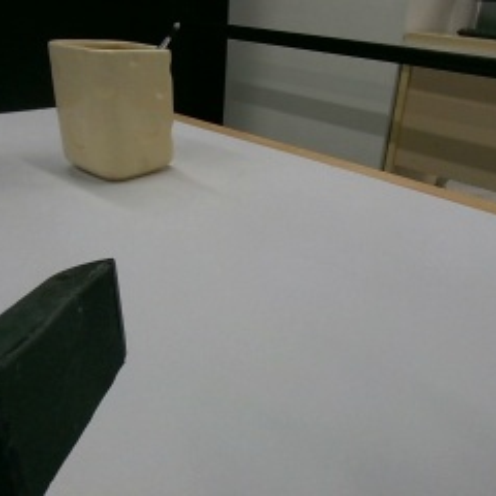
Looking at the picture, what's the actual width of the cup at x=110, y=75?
9.7 centimeters

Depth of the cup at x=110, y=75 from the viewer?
35.8 centimeters

